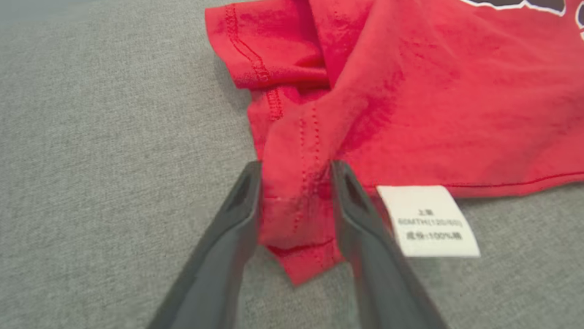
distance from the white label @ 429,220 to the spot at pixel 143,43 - 20.4 cm
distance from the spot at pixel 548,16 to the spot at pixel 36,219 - 31.1 cm
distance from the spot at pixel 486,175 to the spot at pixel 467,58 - 7.4 cm
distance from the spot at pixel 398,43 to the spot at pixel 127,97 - 15.2 cm
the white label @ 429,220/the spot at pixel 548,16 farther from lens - The spot at pixel 548,16
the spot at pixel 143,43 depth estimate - 19.8 cm
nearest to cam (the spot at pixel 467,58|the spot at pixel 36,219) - The spot at pixel 36,219
